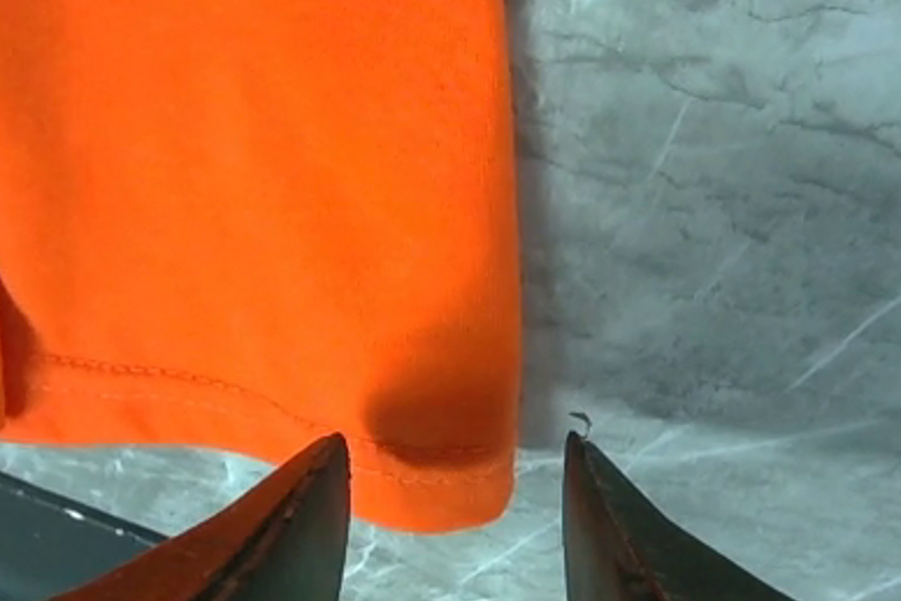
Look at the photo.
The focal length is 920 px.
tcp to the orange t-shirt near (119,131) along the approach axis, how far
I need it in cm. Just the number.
3.9
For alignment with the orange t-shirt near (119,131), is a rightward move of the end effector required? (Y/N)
N
